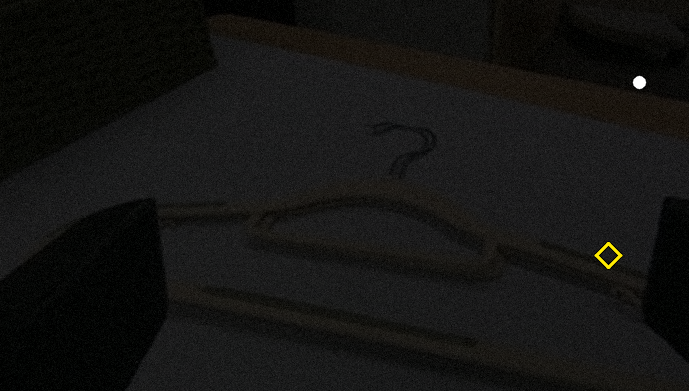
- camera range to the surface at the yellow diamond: 29.3 centimeters
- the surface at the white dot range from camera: 161.8 centimeters
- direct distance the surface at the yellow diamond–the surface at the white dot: 159.1 centimeters
